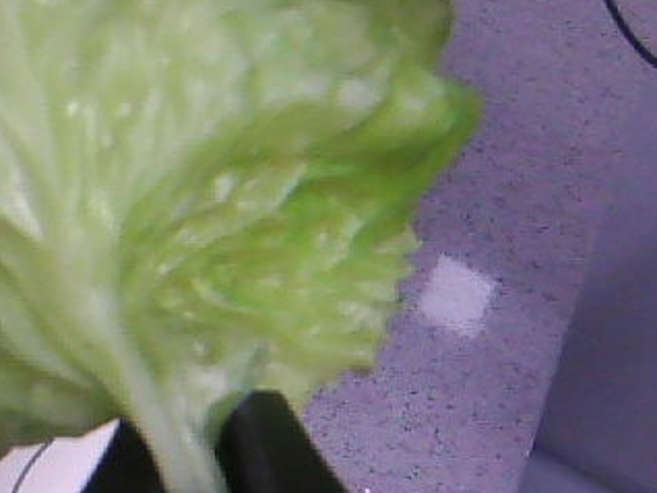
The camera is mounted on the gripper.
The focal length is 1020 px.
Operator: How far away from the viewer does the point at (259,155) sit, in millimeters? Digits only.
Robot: 117
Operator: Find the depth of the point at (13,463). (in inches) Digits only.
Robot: 17.7
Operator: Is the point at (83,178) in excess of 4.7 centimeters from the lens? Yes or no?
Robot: yes
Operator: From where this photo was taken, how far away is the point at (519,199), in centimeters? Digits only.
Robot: 65.7
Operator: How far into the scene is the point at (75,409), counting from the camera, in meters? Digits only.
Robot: 0.107
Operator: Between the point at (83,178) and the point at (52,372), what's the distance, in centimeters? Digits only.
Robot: 2.1
